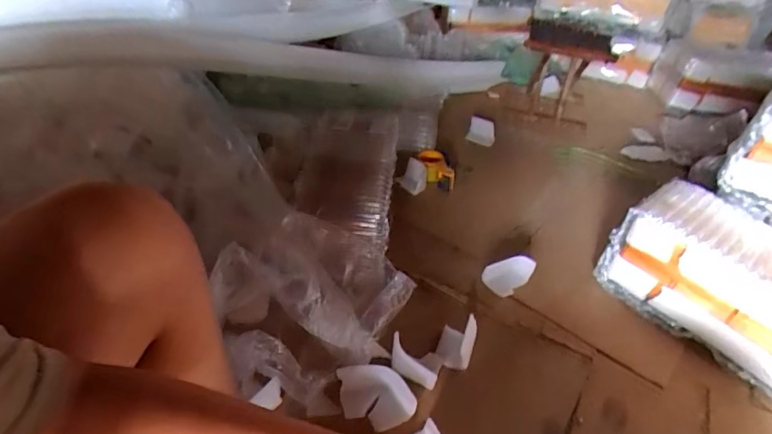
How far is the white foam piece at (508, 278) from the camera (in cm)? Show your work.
Edges: (488, 289), (529, 257)
Real span ≈ 11.9 cm
Apparent span = √((529 − 488)² + (289 − 257)²) = 52 px
Focal length ≈ 480 px
Distance from the camera = focal length × real span / apparent span = 480 × 11.9 / 52 = 109.8 cm
